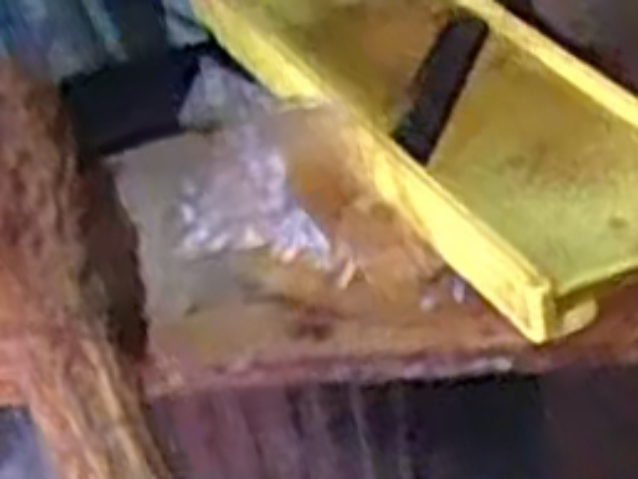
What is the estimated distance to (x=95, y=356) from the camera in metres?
0.623

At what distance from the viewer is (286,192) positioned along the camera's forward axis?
2.135ft

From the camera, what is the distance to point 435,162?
0.670m

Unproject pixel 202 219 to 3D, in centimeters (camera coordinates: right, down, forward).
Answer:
(-4.1, -0.7, 65.3)

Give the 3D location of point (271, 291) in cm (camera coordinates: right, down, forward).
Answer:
(-1.7, 1.9, 66.4)

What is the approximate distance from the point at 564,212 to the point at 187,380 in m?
0.153

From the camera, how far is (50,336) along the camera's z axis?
0.630m

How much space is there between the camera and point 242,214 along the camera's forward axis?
0.645 meters

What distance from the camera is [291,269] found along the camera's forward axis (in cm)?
64.5

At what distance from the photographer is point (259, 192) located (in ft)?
2.125

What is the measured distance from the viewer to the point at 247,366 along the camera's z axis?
646 mm

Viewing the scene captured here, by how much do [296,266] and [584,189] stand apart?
106 mm

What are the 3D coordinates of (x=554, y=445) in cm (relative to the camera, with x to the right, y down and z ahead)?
(12.7, 11.2, 96.8)

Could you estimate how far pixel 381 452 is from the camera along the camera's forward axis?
0.929 metres
